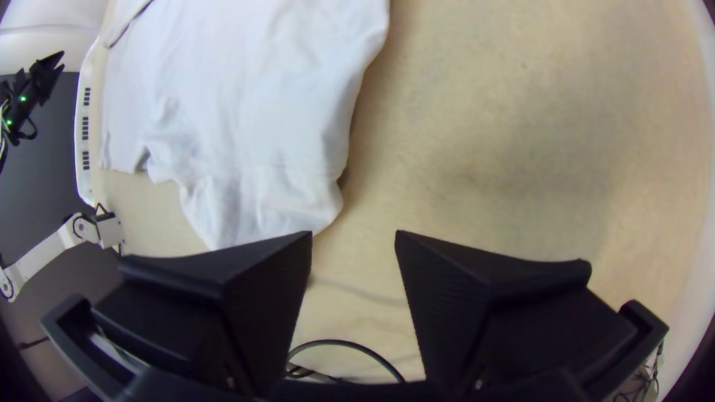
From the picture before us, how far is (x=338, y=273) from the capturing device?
18.3cm

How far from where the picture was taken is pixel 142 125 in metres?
0.257

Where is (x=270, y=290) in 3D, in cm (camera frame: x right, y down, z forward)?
(-2.4, 3.3, 6.2)

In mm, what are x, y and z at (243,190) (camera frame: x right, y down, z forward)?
(-95, 17, 198)

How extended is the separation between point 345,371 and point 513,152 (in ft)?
0.811

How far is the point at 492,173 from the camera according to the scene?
14.0 centimetres

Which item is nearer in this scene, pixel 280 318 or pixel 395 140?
pixel 280 318

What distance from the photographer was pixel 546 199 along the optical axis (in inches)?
5.11

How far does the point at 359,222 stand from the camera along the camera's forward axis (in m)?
0.171

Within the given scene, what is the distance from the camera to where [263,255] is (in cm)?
6.2

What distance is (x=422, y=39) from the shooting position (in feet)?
0.466

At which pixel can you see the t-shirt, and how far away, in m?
(254,112), 0.186 m

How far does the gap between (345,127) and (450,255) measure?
0.114m

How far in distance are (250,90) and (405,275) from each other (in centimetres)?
17.5

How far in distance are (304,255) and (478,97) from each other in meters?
0.128

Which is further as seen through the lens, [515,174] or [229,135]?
[229,135]

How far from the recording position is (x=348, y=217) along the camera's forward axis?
0.174 metres

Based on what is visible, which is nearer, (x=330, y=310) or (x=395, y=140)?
(x=395, y=140)
